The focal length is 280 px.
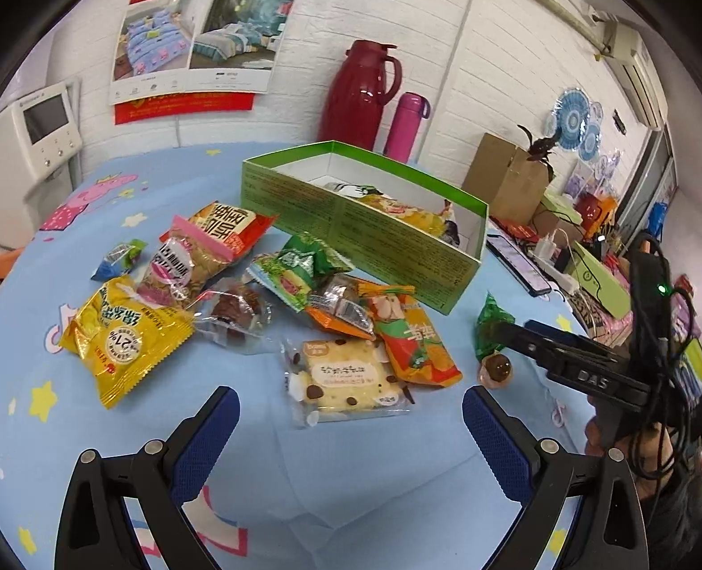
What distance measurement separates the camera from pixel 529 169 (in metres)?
0.69

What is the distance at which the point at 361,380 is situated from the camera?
17.7 centimetres

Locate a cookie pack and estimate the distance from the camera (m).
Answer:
(344, 376), 0.176 m

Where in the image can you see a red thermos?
(363, 94)

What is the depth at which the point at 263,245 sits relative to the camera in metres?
0.28

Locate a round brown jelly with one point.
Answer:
(495, 368)

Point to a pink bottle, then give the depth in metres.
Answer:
(407, 124), 0.539 metres

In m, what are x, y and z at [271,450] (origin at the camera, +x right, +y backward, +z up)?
(-0.048, -0.140, -0.099)

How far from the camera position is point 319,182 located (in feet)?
1.45

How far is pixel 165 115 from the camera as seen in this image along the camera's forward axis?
450 millimetres

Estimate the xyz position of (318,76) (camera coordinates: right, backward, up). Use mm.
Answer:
(-76, -520, 505)

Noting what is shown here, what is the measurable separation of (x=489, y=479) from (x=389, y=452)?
8.4 centimetres

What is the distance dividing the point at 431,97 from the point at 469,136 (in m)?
0.20

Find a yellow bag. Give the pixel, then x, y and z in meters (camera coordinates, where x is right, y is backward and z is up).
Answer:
(121, 335), at (-0.142, -0.124, -0.027)

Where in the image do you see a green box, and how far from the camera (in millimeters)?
(373, 228), 253 millimeters

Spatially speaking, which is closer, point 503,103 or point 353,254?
point 353,254

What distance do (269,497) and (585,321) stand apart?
0.74 meters

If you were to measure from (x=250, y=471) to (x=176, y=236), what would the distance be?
0.612 ft

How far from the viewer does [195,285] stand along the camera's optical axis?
19.9cm

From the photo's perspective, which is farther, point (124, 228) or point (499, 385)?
point (124, 228)

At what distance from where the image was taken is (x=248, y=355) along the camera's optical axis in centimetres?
18.5

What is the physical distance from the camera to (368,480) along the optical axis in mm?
137

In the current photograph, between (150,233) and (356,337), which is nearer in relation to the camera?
(356,337)
